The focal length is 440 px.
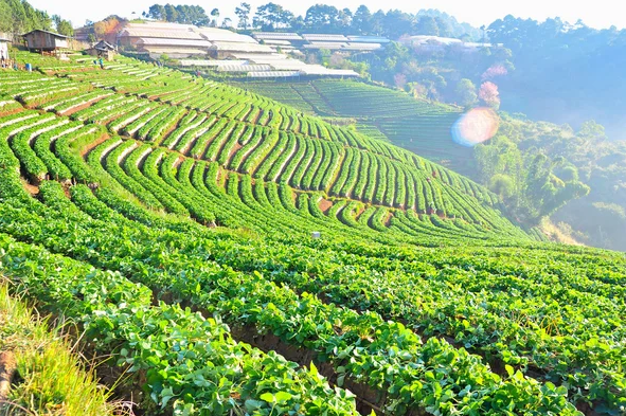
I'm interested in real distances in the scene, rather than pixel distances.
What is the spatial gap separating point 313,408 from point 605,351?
16.8 feet

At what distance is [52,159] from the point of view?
29.4m

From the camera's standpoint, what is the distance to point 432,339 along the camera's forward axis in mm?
6691

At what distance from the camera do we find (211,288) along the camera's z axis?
9283 mm

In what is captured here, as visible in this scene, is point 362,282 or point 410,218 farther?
point 410,218

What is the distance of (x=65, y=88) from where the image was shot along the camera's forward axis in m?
49.8

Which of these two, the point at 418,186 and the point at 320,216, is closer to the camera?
the point at 320,216

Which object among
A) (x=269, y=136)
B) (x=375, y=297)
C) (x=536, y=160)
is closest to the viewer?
(x=375, y=297)

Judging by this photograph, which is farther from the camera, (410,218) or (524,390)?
(410,218)

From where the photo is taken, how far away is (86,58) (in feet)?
231

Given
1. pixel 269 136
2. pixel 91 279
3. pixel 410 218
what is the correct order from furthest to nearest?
pixel 269 136 > pixel 410 218 > pixel 91 279

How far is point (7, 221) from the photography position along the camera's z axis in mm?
13295

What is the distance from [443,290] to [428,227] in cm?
3753

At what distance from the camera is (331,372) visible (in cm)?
672

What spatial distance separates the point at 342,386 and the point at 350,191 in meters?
46.9

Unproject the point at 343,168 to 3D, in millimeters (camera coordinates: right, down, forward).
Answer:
(4113, -5250, 58930)

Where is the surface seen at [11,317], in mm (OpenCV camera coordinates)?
(-3999, 1445, 5831)

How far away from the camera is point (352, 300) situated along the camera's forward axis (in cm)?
1006

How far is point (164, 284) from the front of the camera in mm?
9274

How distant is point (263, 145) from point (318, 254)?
43.2 metres

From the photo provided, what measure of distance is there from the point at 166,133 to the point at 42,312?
4545 centimetres

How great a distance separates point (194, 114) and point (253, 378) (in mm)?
57368

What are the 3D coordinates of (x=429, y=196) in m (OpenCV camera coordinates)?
(15.69, -1.57, 59.30)
